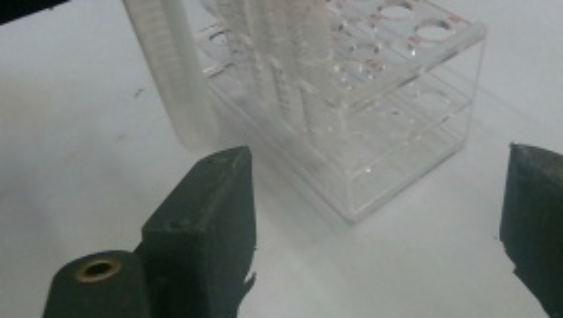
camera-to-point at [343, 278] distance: 20.0 centimetres
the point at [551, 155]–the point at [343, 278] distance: 12.7 centimetres
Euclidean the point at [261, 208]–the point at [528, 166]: 16.0 centimetres
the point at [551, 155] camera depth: 8.8 centimetres
